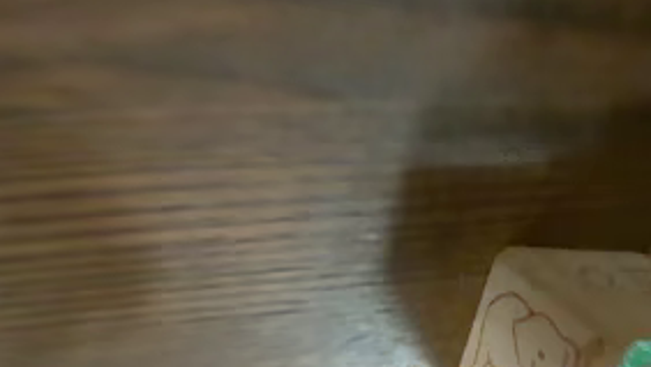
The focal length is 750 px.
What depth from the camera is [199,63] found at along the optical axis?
0.098 m

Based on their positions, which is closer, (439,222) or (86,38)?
(86,38)

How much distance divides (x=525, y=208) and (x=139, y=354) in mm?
65

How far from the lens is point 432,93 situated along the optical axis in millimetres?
112

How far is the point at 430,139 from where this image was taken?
11.4 cm

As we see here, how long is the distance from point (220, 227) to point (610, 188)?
6.5cm

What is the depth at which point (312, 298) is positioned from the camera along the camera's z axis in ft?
0.381

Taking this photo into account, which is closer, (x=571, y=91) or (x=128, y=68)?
(x=128, y=68)

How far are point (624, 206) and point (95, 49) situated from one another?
0.089 metres

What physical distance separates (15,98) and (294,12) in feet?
0.123

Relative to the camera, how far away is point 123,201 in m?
0.101

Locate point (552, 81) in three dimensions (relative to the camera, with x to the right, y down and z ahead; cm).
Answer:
(3.3, -1.5, 11.8)

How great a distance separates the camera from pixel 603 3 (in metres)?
0.117

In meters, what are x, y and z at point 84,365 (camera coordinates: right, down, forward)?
(-0.036, 0.027, 0.106)

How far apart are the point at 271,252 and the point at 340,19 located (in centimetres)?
3.4

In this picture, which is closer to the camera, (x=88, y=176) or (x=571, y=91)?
(x=88, y=176)

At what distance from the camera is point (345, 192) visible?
0.368ft

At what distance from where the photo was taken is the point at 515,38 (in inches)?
4.46

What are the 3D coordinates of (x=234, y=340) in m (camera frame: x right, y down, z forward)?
(-0.014, 0.024, 0.114)

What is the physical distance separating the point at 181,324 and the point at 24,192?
31 millimetres

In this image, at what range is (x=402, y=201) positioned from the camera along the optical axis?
0.116m
